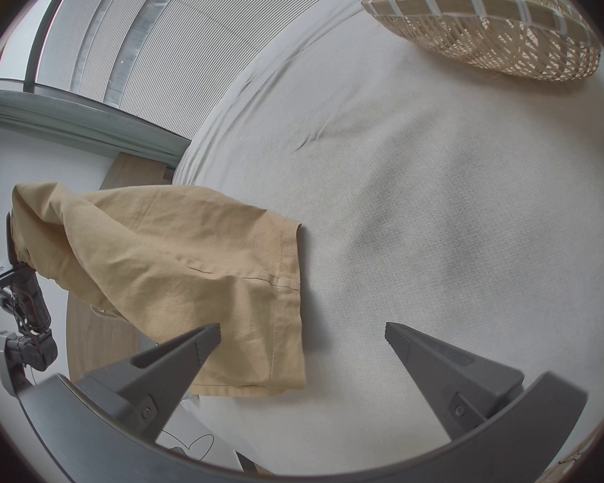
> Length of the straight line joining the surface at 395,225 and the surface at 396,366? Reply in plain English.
As the crow flies, the surface at 395,225 to the surface at 396,366 is 4.0 inches.
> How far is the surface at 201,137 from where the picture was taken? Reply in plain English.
The depth of the surface at 201,137 is 28.9 inches.
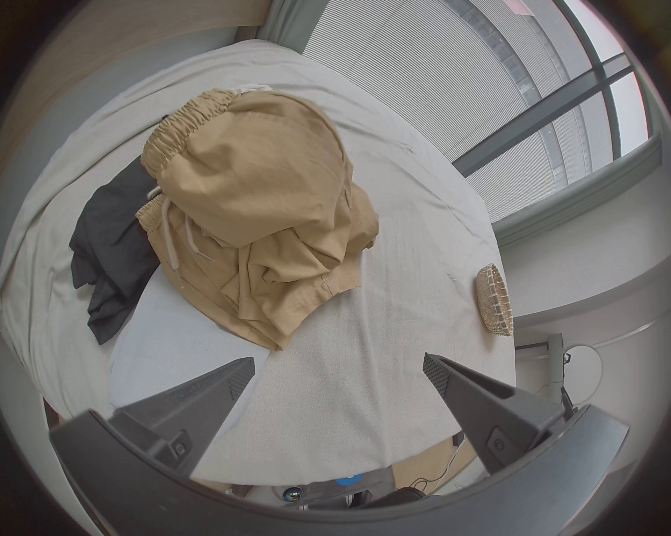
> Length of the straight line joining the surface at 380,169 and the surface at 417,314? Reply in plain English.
As the crow flies, the surface at 380,169 to the surface at 417,314 is 15.3 inches.
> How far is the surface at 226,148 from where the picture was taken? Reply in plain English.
The depth of the surface at 226,148 is 3.9 inches.
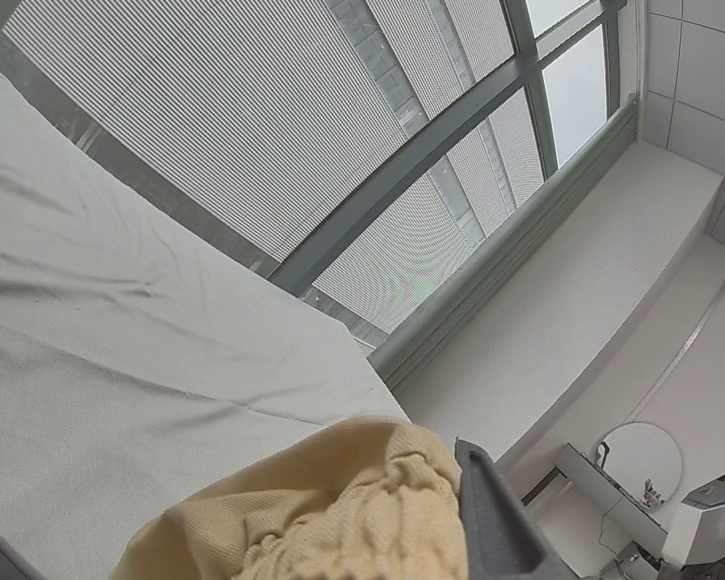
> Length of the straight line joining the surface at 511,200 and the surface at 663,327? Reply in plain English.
As the crow flies, the surface at 511,200 to the surface at 663,327 is 65.2 inches.
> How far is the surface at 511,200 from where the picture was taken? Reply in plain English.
The depth of the surface at 511,200 is 75.0 inches.
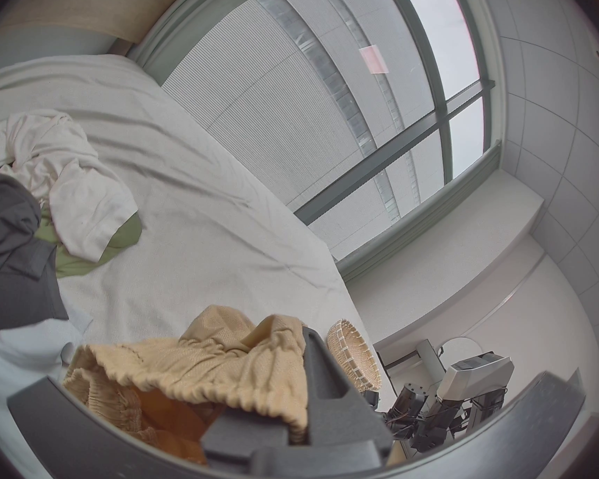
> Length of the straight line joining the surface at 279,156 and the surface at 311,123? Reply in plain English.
As the crow flies, the surface at 279,156 to the surface at 311,123 is 12.4 inches.
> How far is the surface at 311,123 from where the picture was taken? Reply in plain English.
The depth of the surface at 311,123 is 42.0 inches.
